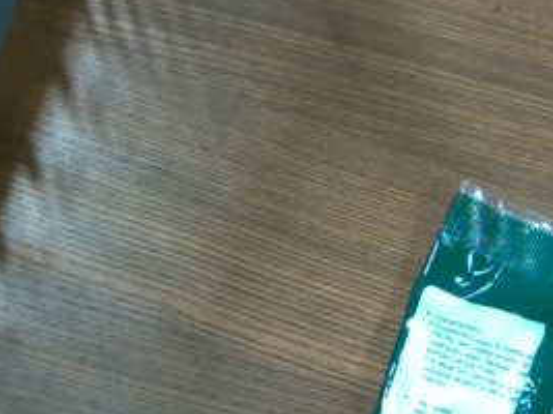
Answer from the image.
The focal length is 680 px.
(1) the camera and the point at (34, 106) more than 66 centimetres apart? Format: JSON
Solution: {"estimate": false}
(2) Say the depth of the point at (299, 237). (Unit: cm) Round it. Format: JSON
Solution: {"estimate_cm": 28}
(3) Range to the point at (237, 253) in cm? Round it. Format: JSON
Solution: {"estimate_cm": 28}
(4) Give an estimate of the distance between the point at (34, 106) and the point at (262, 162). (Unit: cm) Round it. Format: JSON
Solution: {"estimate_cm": 10}
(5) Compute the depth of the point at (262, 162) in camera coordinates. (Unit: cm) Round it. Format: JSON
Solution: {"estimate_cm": 29}
